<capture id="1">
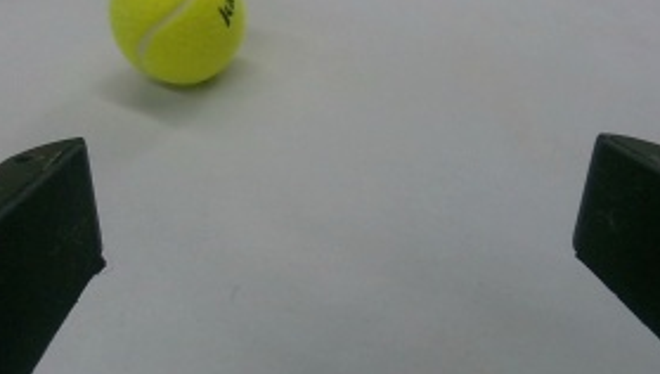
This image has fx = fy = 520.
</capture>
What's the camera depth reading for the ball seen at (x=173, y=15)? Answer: The depth is 0.225m.
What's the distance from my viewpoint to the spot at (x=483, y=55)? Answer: 0.290m from the camera.
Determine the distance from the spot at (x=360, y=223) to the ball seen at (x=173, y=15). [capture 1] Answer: Somewhere around 0.125m.
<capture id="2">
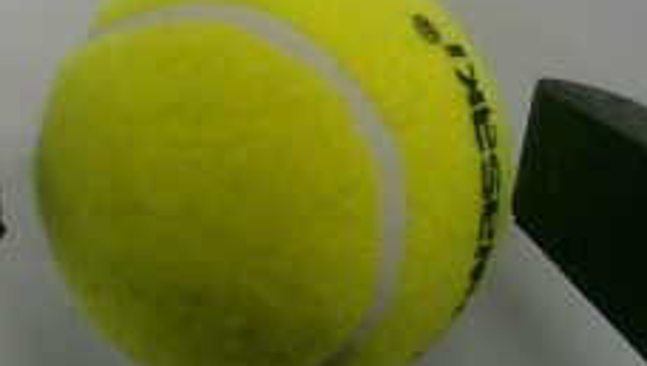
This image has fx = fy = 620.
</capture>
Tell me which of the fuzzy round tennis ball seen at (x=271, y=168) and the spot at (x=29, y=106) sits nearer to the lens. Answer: Should be the fuzzy round tennis ball seen at (x=271, y=168).
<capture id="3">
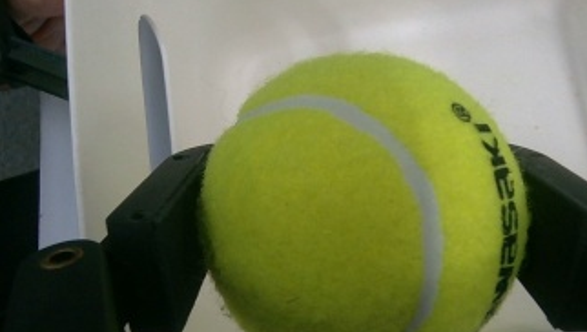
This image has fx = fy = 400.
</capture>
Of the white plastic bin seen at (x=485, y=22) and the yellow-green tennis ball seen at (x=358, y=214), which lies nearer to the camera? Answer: Should be the yellow-green tennis ball.
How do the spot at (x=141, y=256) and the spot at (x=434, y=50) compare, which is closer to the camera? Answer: Should be the spot at (x=141, y=256).
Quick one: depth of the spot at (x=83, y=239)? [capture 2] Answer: 0.074m, roughly.
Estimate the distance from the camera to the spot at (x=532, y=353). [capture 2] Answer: The spot at (x=532, y=353) sits about 0.131m away.
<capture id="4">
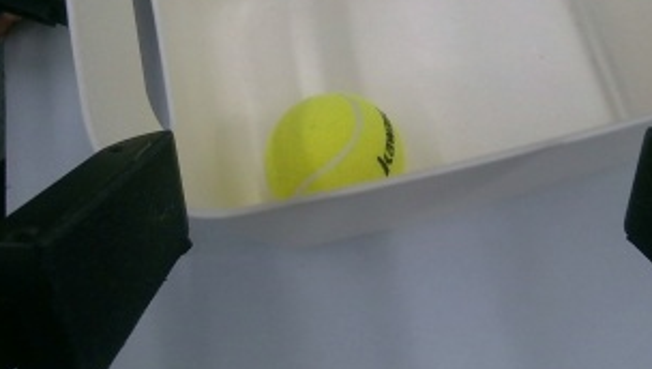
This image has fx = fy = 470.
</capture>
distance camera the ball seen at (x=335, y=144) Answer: That's 0.204m.
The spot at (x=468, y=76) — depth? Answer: Roughly 0.270m.
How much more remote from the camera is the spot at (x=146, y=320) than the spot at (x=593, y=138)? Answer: Depth difference is 0.139m.
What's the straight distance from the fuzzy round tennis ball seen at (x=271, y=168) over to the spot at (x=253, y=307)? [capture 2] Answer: About 0.016m, straight-line.
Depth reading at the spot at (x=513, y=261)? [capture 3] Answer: The spot at (x=513, y=261) sits about 0.063m away.
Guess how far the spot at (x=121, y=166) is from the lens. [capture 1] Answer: Somewhere near 0.223m.
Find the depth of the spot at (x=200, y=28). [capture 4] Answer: Approximately 0.257m.
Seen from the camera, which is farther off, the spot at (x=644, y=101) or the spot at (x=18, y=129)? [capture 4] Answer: The spot at (x=18, y=129) is further away.
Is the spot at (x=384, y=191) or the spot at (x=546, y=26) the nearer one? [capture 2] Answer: The spot at (x=384, y=191), I think.
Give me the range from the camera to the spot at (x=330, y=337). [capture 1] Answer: Looks like 0.167m.
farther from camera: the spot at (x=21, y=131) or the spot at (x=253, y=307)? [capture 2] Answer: Looks like the spot at (x=21, y=131).
